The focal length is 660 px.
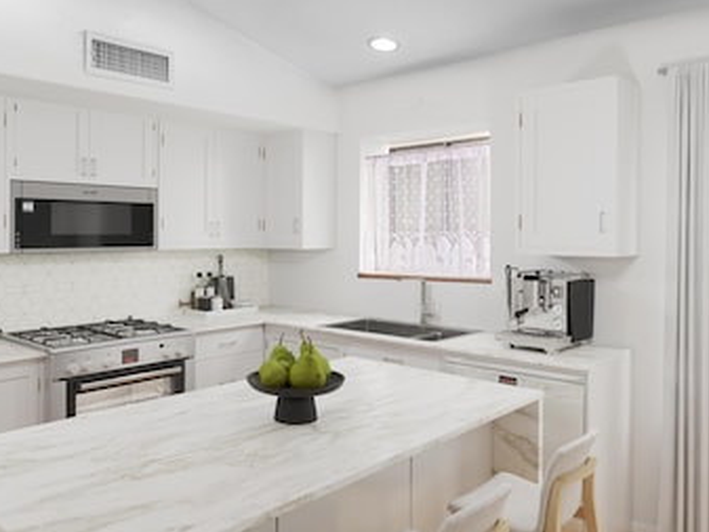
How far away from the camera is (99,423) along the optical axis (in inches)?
74.8

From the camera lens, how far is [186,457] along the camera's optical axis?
1.67 m

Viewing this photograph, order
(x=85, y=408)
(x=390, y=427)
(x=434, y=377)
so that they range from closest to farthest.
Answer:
(x=390, y=427), (x=434, y=377), (x=85, y=408)

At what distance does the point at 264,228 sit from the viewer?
4902mm

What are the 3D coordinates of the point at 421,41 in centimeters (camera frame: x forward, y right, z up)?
(393, 39, 134)

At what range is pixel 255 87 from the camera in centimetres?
424

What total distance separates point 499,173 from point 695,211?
110cm

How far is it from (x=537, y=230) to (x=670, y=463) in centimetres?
129

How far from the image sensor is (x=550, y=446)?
10.5ft

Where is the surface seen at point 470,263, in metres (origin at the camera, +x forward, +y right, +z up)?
(4.33, 0.73, 0.02)

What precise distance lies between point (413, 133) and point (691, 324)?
206 centimetres

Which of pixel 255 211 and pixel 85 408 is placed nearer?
pixel 85 408

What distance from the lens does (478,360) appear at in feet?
11.2

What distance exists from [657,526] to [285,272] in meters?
2.98

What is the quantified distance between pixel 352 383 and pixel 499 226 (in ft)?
6.40

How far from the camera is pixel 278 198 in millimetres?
4831

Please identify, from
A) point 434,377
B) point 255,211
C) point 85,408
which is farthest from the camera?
point 255,211

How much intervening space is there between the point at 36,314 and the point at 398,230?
2.44 metres

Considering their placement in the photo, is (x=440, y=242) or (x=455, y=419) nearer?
(x=455, y=419)

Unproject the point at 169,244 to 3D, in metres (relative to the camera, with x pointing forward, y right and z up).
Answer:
(4.19, -1.21, 0.14)

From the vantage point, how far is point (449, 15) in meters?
3.59

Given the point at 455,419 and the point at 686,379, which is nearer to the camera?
the point at 455,419

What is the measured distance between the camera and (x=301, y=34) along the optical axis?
4023mm
